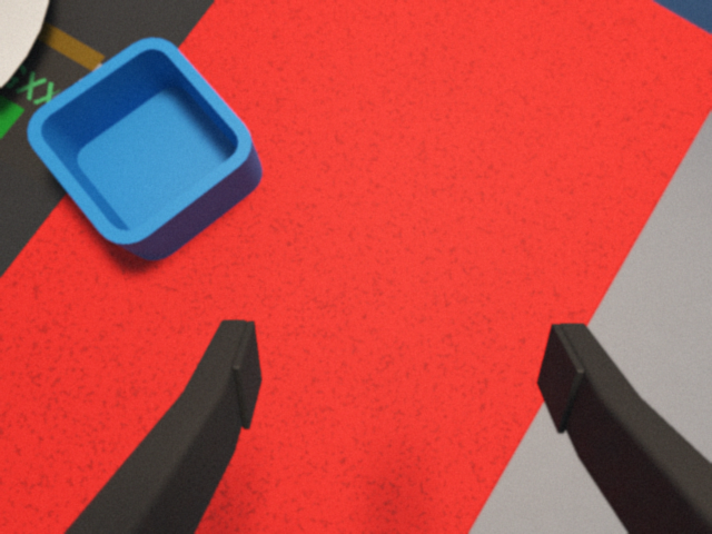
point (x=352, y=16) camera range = 0.333 m.
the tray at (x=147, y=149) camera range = 0.306 m.
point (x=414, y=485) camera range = 0.274 m.
